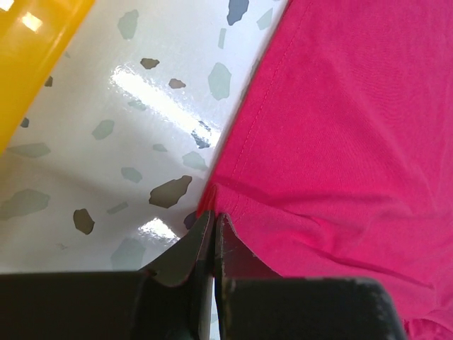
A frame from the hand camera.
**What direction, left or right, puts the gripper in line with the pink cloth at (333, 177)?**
right

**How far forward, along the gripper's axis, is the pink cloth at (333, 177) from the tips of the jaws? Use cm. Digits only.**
7.1

